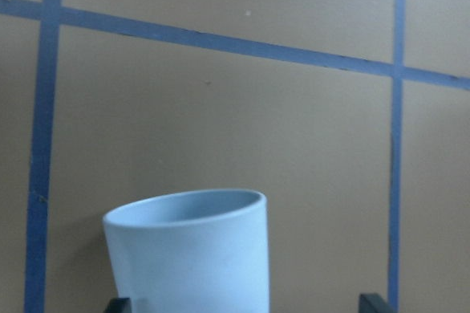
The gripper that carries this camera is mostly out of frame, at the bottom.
Which way is the cup from the fingertips, left or right, and how far (cm)?
2.2 centimeters to the left

